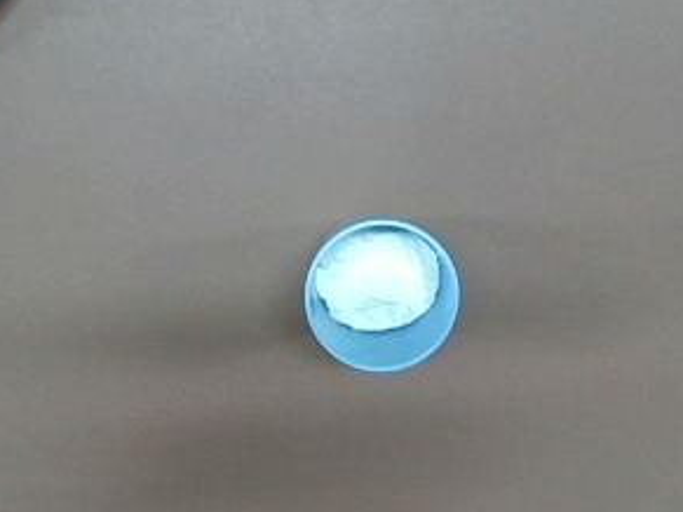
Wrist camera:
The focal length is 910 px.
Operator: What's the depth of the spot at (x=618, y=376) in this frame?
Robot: It's 58.4 cm away.
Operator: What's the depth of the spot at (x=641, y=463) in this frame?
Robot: It's 59.5 cm away.
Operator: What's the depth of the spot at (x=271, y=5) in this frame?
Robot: It's 53.9 cm away.
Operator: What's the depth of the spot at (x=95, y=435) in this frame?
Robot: It's 57.6 cm away.
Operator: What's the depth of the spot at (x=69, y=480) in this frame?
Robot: It's 58.1 cm away.
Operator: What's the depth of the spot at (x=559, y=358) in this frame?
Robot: It's 58.1 cm away.
